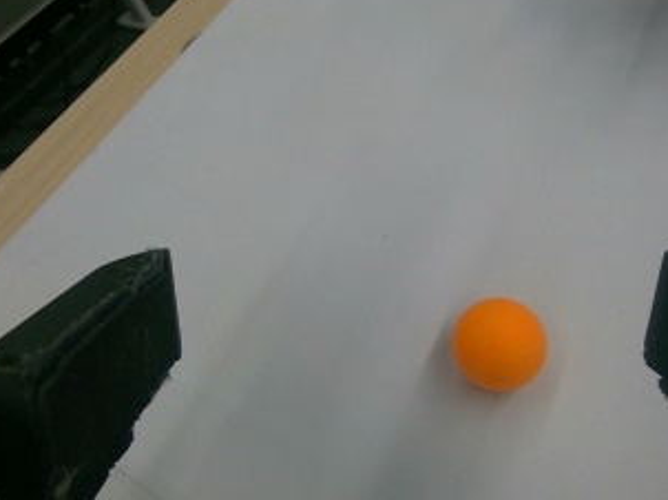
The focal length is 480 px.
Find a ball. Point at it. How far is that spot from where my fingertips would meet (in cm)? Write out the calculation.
Where the fingertips would meet: at (410, 266), depth ≈ 11.4 cm
Ball: at (498, 341), depth ≈ 19.8 cm
Forward = object depth - fingertip depth = 19.8 - 11.4 = 8.4 cm
Right of the fingertips ≈ 4.4 cm
Down from the fingertips ≈ 3.7 cm
Distance = sqrt(forward^2 + right^2 + down^2) = sqrt(8.4^2 + 4.4^2 + 3.7^2) = 10.2 cm
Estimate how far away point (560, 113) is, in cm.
30.3
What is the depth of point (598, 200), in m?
0.27
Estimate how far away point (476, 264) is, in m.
0.26
